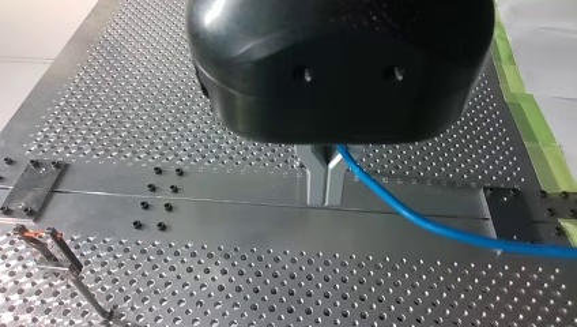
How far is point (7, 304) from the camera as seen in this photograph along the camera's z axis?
1.478 feet

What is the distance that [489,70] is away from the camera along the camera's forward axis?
29.23 inches

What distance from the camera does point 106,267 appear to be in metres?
0.481

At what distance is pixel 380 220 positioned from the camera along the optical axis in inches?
20.88

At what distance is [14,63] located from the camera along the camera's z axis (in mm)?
1824

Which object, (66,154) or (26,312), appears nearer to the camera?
(26,312)

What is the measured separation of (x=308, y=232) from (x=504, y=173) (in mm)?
296

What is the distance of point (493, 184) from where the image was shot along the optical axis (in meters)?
0.572

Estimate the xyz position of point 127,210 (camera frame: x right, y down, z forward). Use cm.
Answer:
(-21.3, 4.4, 53.3)

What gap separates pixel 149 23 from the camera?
82.4 centimetres

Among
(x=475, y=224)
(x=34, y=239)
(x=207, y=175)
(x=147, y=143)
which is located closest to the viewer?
(x=34, y=239)

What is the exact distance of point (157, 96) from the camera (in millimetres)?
682

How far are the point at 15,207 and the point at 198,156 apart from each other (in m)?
0.237

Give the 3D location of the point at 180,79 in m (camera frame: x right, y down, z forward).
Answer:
(-0.194, -0.166, 0.712)

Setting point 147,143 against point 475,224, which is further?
point 147,143

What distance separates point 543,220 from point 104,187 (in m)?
0.578

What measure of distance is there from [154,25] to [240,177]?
1.443ft

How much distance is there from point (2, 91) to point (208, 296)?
1718mm

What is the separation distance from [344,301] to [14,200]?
43.6 centimetres

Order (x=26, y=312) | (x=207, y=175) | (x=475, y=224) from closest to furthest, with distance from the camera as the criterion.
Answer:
(x=26, y=312)
(x=475, y=224)
(x=207, y=175)

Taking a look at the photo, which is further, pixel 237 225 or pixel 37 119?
pixel 37 119

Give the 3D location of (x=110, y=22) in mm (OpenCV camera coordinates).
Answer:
(-361, -305, 823)

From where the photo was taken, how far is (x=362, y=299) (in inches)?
18.40
